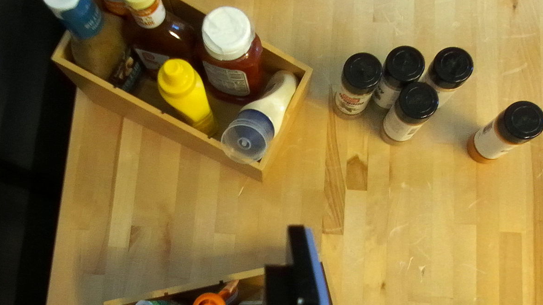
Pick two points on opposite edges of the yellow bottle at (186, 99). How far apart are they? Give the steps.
True span ≈ 4.0 cm
Endpoints: (176, 109), (203, 85)
Span in pixels = √((203 − 176)² + (109 − 85)²) = 36 px
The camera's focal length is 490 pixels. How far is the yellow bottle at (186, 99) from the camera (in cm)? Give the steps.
Distance from the camera = focal length × true span / span in pixels = 490 × 4.0 / 36 = 54.4 cm
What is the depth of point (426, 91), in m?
0.547
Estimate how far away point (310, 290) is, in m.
0.115
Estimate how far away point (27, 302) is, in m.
0.817
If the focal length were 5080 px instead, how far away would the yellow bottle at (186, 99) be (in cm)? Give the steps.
Distance from the camera = focal length × true span / span in pixels = 5080 × 4.0 / 36 = 564.4 cm
